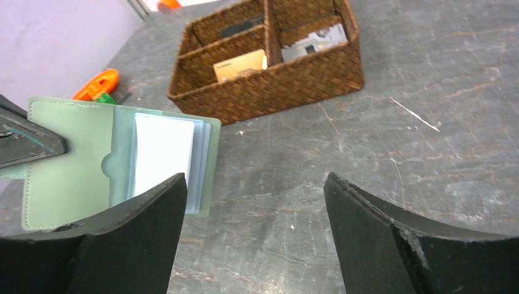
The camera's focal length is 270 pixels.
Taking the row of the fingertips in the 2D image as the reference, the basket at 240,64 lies above it.
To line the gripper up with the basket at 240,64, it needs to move 2.6 cm left.
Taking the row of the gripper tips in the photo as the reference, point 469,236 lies below it.
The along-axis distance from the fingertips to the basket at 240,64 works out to 27.9 cm.
